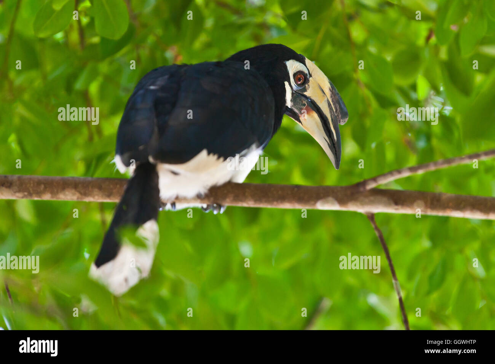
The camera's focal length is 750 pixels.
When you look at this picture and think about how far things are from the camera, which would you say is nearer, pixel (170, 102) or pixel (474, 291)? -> Pixel (170, 102)
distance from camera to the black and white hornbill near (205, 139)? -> Approximately 94.2 cm
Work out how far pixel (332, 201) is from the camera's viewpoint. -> Approximately 103.3 cm
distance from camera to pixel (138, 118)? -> Approximately 94.9 cm
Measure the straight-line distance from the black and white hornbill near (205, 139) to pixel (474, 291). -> Approximately 48.7 cm
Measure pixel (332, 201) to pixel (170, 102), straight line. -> Approximately 26.0 cm
